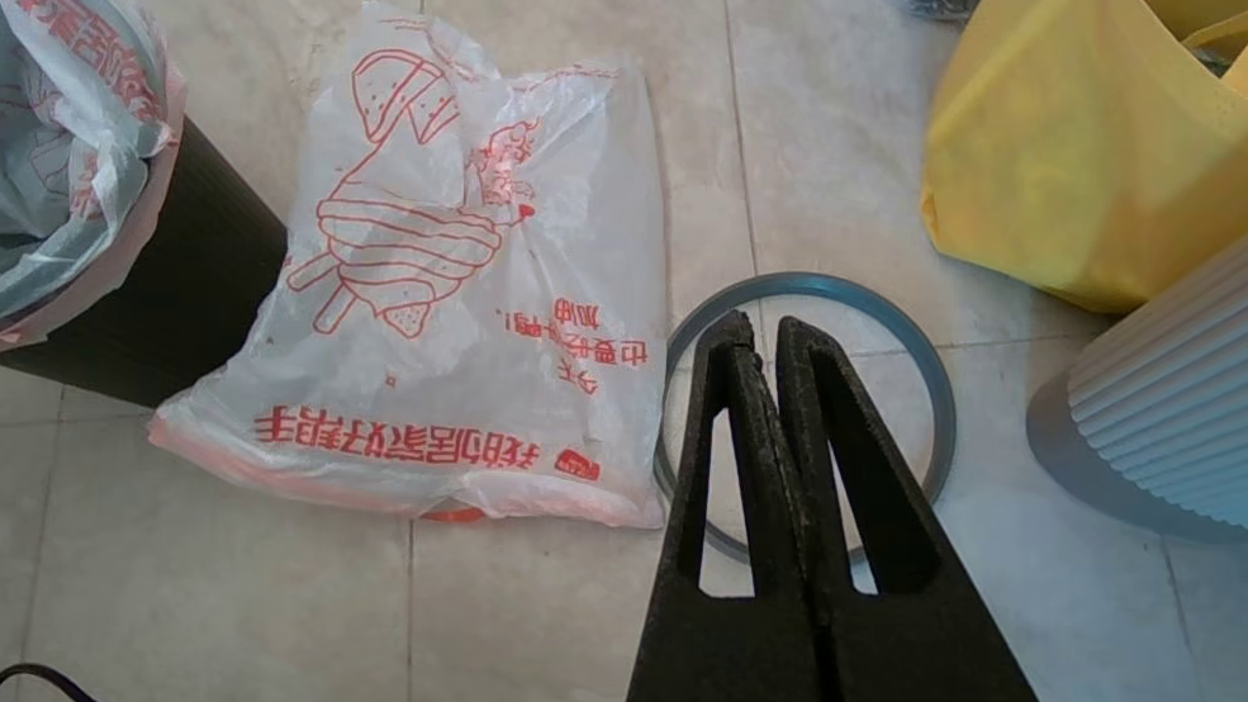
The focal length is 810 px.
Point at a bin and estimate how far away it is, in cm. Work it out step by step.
Location: (167, 308)
Edges: (83, 388), (251, 190)
Size in pixels = √((251 − 83)² + (388 − 190)²) = 260 px
Real size ≈ 18.4 cm
Depth = focal length × real size ÷ size in pixels = 810 × 18.4 ÷ 260 = 57.3 cm
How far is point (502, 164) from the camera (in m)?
0.684
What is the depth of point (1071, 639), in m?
0.644
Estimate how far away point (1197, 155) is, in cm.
44.6
